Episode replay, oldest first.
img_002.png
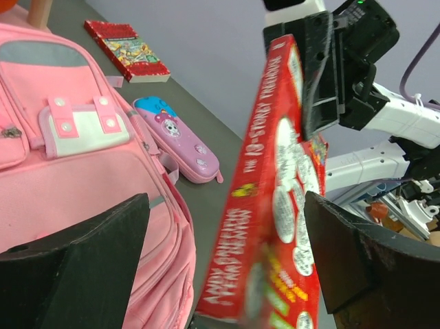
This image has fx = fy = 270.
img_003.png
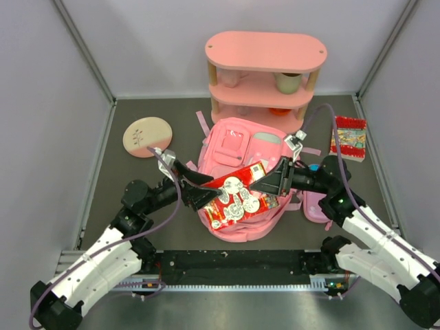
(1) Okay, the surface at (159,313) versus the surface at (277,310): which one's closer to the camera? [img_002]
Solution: The surface at (277,310), I think.
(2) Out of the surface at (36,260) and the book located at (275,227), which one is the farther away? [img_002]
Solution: the book located at (275,227)
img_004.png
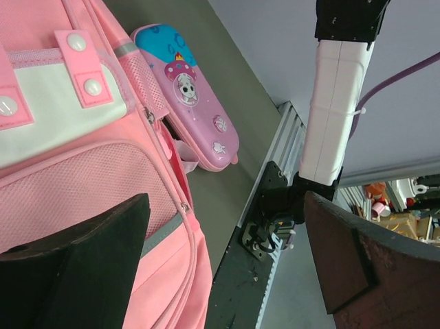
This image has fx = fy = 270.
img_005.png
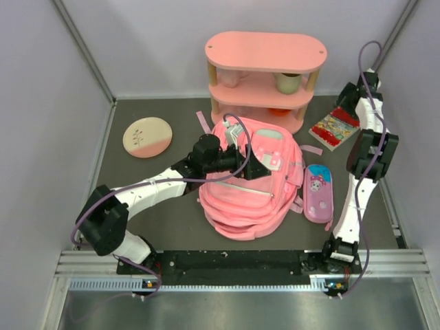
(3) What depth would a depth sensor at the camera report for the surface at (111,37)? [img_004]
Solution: It's 0.272 m away.
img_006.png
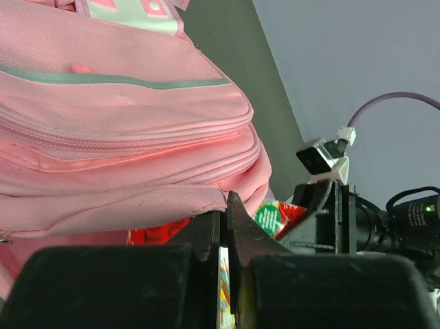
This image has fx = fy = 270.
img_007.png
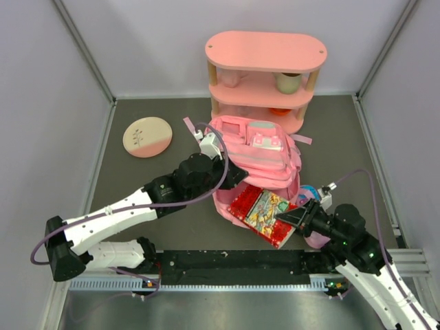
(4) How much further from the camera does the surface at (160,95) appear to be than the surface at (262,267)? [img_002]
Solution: 0.562 m.
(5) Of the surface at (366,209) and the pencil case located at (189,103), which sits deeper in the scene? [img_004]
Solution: That would be the surface at (366,209).
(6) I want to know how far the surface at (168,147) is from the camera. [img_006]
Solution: I'd estimate 0.153 m.
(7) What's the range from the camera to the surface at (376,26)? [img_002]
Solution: Depth: 0.291 m.
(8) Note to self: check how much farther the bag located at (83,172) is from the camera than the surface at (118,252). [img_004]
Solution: The gap is 0.083 m.
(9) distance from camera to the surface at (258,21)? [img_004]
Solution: About 0.574 m.
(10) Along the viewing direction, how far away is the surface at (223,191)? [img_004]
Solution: Somewhere near 0.447 m.
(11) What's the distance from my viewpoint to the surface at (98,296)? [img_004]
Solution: It's 0.091 m away.
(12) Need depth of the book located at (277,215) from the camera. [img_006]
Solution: That's 0.286 m.
